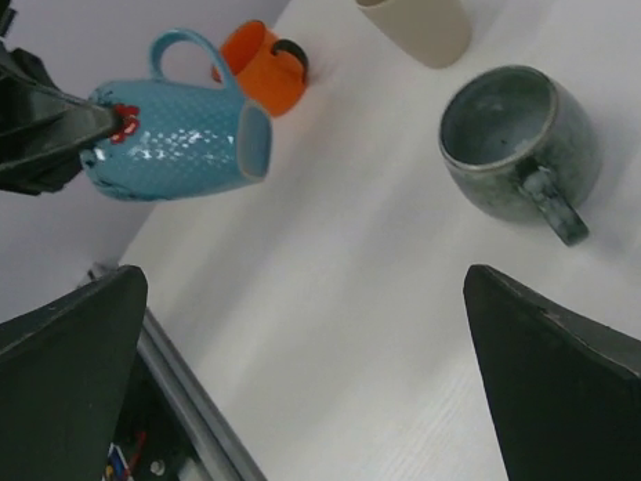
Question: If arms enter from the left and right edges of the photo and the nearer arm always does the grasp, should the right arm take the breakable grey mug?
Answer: yes

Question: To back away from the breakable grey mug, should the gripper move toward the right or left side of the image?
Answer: left

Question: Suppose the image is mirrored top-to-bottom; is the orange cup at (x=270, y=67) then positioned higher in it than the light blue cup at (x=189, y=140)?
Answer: no

